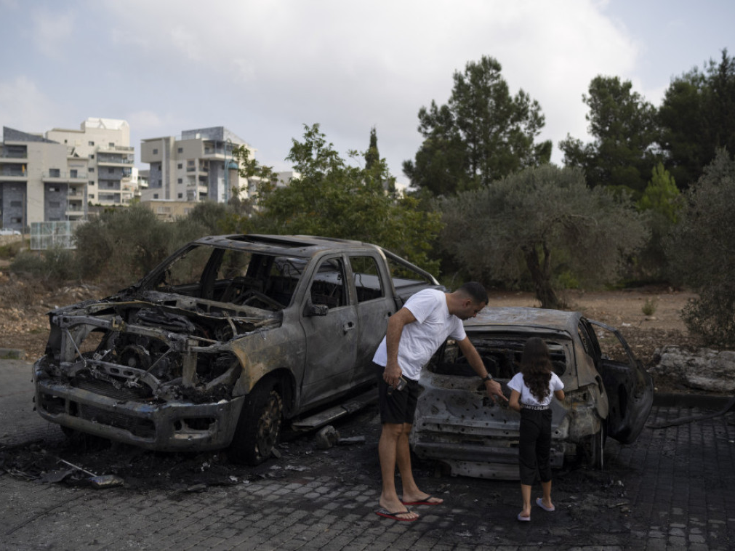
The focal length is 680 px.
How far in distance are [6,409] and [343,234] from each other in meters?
7.44

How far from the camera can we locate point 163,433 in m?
5.20

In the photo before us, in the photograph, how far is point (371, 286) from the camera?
8133 millimetres

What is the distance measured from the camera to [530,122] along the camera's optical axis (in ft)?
127

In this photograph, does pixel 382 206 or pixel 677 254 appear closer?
pixel 677 254

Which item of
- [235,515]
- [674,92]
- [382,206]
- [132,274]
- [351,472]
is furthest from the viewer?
[674,92]

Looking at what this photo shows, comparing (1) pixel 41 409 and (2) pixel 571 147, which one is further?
(2) pixel 571 147

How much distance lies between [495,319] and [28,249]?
1401 inches

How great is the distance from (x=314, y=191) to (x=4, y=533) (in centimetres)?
1036

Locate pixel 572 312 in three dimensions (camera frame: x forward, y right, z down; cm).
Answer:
(684, 206, 38)

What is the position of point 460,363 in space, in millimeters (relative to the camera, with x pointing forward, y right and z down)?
(5839, 798, 758)

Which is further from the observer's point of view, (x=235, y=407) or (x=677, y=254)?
(x=677, y=254)

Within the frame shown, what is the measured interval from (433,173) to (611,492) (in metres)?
34.4

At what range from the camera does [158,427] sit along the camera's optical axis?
5178 mm

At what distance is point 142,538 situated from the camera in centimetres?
426

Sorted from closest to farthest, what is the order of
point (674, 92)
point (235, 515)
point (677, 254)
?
1. point (235, 515)
2. point (677, 254)
3. point (674, 92)

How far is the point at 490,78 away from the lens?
38707 millimetres

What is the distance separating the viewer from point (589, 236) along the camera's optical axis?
65.2 ft

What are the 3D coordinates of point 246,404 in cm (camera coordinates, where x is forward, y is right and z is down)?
(565, -101, 107)

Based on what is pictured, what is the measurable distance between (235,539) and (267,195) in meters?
11.6

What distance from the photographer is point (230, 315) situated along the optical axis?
638 centimetres

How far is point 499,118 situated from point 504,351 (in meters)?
34.5

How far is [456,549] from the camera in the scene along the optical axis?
13.8 ft
